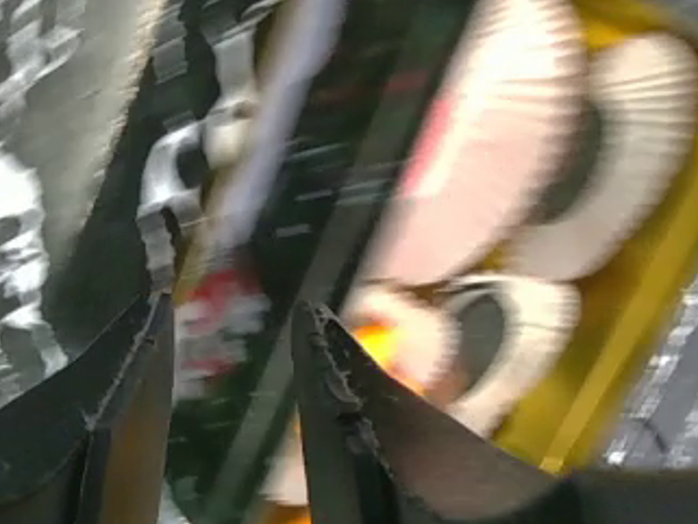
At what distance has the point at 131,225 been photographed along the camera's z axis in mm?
206

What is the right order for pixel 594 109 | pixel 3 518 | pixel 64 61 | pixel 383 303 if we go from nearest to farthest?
pixel 3 518 → pixel 64 61 → pixel 383 303 → pixel 594 109

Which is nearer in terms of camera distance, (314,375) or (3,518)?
(3,518)

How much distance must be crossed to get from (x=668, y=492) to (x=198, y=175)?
18.6cm

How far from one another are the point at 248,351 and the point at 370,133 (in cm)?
5.9

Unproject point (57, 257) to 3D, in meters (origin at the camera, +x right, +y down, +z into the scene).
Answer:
(-0.069, -0.001, 0.195)

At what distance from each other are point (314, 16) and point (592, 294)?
0.176 m

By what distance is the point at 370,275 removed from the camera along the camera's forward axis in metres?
0.188

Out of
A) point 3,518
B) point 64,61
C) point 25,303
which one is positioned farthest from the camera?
point 25,303

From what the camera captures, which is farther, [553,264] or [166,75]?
[553,264]

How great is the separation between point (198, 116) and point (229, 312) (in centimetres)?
4.8

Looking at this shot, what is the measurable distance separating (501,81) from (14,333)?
0.151 metres

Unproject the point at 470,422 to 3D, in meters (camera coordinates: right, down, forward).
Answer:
(0.045, 0.061, 0.334)

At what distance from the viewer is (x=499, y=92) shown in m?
0.250

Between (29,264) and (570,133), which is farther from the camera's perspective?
(570,133)

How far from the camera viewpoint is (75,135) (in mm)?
183

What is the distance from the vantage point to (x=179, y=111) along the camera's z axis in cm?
19.9

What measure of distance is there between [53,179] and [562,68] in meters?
0.145

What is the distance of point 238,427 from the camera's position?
0.203 m

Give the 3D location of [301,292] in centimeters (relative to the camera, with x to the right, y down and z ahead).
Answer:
(-1.1, 0.7, 19.1)

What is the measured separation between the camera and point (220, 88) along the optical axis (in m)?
0.203

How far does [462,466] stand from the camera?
0.267 feet

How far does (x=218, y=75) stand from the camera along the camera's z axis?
201 millimetres
